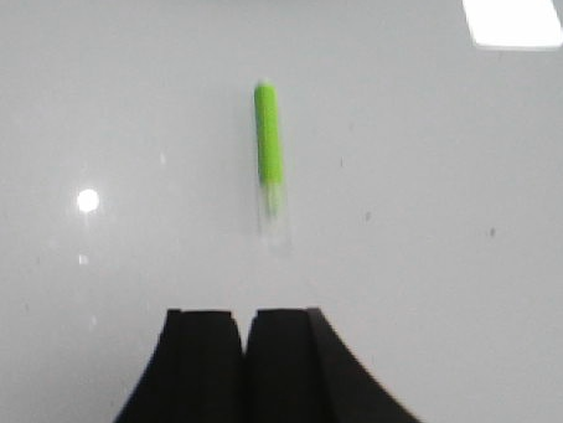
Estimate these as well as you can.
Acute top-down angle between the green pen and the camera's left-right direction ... 86 deg
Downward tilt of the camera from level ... 58 deg
